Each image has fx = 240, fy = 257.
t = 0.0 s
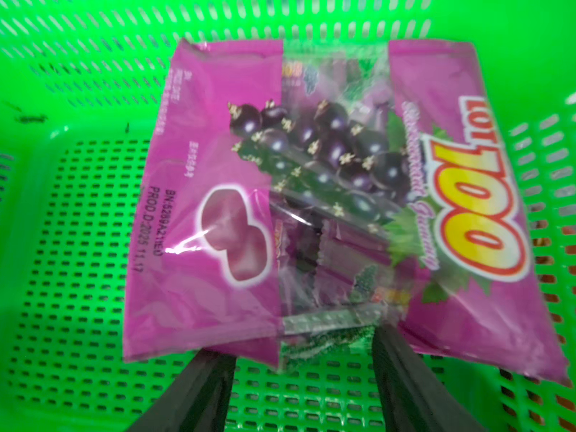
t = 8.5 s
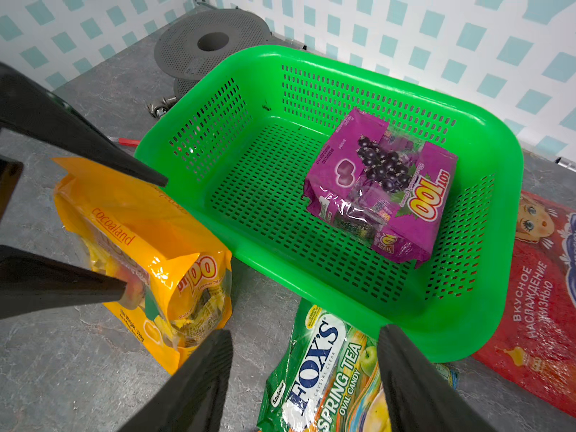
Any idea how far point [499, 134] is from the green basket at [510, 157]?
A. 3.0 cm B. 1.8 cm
A
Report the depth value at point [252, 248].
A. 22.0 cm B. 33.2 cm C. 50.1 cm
A
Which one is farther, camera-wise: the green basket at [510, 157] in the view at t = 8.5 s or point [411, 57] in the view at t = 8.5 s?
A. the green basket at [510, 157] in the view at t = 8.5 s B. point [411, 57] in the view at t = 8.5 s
B
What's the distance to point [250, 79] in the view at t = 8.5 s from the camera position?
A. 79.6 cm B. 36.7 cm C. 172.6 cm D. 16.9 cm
B
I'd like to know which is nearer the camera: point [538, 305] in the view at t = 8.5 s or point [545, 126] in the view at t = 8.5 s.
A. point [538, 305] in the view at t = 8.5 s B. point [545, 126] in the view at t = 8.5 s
A
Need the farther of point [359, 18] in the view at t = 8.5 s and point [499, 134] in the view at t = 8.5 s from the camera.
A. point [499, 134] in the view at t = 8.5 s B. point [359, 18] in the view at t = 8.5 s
B
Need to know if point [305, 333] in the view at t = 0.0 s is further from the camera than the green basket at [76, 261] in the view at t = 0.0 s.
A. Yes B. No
B
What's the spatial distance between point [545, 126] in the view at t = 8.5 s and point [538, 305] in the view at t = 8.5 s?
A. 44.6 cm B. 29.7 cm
B
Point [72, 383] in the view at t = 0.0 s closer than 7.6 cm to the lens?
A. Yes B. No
B
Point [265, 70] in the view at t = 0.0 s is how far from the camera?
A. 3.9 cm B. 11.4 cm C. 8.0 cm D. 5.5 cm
B
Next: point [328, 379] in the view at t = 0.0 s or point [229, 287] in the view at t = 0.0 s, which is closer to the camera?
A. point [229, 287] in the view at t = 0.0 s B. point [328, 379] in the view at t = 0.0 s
A
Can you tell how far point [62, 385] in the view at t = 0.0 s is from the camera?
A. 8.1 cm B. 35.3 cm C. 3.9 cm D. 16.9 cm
D
